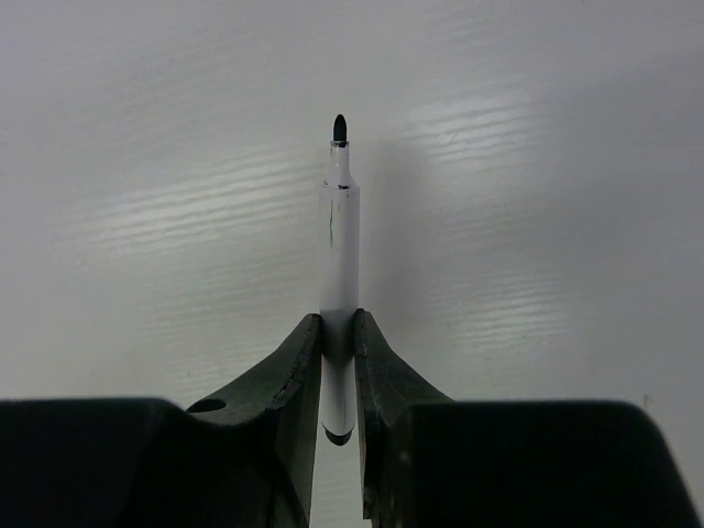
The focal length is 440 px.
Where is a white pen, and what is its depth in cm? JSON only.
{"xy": [338, 235], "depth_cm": 12.7}
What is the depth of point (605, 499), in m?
0.030
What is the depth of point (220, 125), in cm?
17.5
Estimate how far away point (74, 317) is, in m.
0.196
